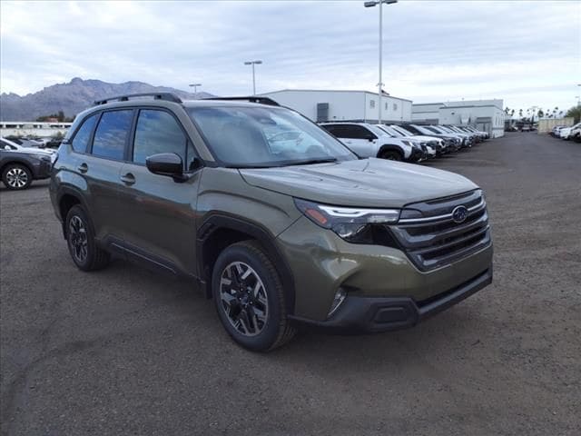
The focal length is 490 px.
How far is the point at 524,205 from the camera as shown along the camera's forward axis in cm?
926

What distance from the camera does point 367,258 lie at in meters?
2.92

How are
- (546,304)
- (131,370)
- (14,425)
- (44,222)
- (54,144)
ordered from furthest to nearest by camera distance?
(54,144) → (44,222) → (546,304) → (131,370) → (14,425)

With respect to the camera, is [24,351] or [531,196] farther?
[531,196]

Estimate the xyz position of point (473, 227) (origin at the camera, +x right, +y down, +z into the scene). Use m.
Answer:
(1.28, 0.07, 3.46)

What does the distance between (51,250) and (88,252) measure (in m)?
1.76

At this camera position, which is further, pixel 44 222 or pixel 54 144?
pixel 54 144

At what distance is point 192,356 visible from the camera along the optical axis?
3.64m

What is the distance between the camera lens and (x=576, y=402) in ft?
9.51

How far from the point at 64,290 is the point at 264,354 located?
270 centimetres

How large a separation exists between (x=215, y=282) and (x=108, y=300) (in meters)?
1.68

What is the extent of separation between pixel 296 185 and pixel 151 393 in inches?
64.2

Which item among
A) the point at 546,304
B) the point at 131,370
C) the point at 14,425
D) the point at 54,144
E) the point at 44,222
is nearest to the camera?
the point at 14,425

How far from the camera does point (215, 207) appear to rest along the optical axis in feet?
11.7

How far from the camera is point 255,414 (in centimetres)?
291

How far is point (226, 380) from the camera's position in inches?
130

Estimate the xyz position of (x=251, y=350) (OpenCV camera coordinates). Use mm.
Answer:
(-286, 956, 3576)

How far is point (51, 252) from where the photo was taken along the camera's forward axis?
6.71 meters

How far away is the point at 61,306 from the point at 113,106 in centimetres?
207

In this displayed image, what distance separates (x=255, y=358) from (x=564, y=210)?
7.17 m

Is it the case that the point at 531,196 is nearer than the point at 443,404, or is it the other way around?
the point at 443,404

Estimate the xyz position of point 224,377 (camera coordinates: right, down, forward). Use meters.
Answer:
(-0.44, 1.07, 3.33)

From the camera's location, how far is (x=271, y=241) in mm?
3172
